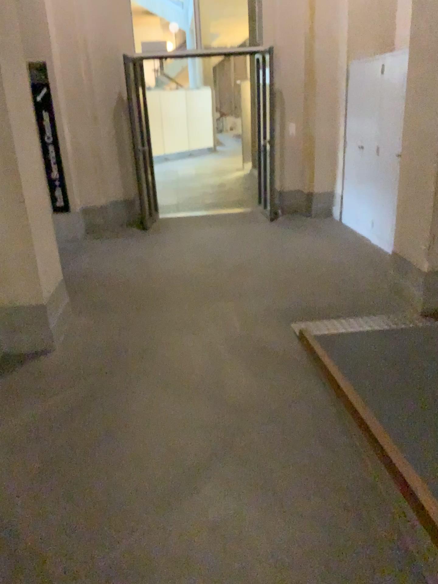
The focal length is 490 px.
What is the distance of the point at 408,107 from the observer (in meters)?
3.51

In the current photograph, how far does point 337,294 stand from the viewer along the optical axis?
4.14 meters

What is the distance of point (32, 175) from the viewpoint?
3.16 metres

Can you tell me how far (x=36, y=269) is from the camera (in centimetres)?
327

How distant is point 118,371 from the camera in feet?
10.3

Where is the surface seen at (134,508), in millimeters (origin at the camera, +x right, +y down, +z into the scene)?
(-346, 927, 2033)

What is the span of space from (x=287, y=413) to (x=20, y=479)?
134 cm

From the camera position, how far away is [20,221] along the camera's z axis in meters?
3.12

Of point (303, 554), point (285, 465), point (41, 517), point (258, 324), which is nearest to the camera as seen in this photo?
point (303, 554)

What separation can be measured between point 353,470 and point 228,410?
0.74 meters

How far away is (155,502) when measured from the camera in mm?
2064

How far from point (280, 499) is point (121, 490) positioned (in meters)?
0.69

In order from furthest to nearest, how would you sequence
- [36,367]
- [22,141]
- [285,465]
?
[36,367]
[22,141]
[285,465]

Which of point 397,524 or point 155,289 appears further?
point 155,289

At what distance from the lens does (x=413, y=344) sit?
318 cm

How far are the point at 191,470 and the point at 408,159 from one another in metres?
2.70

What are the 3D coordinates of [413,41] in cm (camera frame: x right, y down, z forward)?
(134, -169, 338)

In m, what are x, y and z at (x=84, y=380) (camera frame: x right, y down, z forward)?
(-0.83, 0.59, 3.04)

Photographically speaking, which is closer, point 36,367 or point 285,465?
point 285,465

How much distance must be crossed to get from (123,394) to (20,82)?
1.97 metres

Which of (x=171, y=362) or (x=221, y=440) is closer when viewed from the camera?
(x=221, y=440)

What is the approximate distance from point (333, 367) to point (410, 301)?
1336mm

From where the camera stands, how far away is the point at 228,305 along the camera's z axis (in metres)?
4.07
